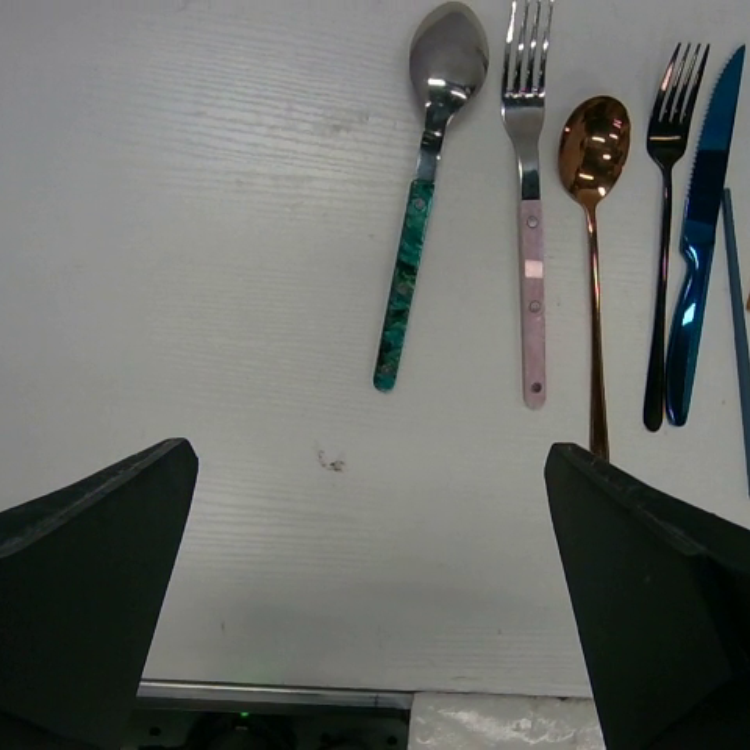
Which half of the photo, left or right, would you crop off to get rid of the copper spoon at <594, 235>? right
Which side of the teal-handled spoon at <421, 219>, left or right in the camera view, faces away from the black fork at <663, 250>? left
If I pad the canvas so the copper spoon at <594, 235> ends up centred, which side needs the extra padding, right or left? right
If the camera pans right, will the black fork at <663, 250> drift toward the middle of the frame? yes
